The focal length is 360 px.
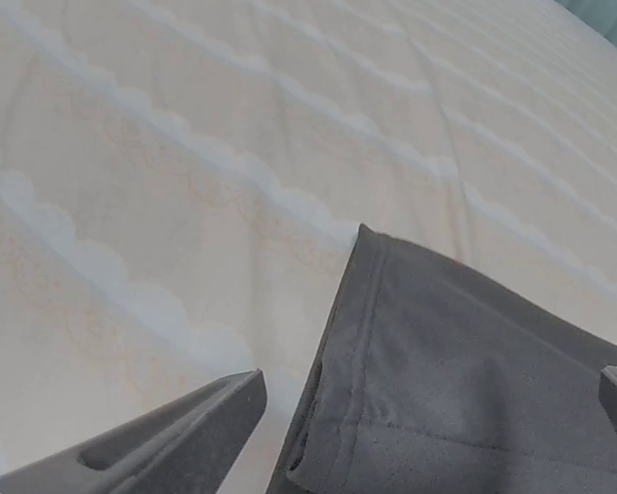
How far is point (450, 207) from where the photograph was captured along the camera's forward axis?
0.197 m

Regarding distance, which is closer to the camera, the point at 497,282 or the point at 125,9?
the point at 497,282

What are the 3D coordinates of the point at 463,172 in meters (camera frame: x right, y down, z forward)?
(0.098, -0.048, 0.217)

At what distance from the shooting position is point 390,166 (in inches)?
8.09

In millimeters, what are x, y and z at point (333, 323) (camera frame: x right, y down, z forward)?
(8, 27, 132)

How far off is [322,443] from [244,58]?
221 millimetres

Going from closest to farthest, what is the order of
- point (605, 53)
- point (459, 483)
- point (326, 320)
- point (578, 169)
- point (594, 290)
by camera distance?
point (459, 483), point (326, 320), point (594, 290), point (578, 169), point (605, 53)

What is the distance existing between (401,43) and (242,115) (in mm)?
184

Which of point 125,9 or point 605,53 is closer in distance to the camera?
point 125,9

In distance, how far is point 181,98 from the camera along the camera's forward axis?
196mm

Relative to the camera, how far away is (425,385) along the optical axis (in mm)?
124

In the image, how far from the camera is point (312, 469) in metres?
0.103

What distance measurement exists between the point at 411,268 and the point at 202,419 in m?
0.101

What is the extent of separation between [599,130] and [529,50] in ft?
0.549

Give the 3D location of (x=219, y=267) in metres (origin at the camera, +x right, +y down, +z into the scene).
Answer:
(-0.036, 0.008, 0.153)

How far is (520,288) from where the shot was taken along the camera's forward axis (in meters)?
0.180

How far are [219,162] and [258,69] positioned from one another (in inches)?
3.34

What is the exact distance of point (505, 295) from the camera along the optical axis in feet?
0.514

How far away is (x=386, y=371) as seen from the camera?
0.406 ft

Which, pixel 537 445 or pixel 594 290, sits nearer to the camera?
pixel 537 445

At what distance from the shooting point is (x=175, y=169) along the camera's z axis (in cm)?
17.2

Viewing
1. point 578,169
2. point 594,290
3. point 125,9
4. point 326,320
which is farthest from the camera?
point 578,169

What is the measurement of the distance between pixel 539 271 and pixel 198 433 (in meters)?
0.196
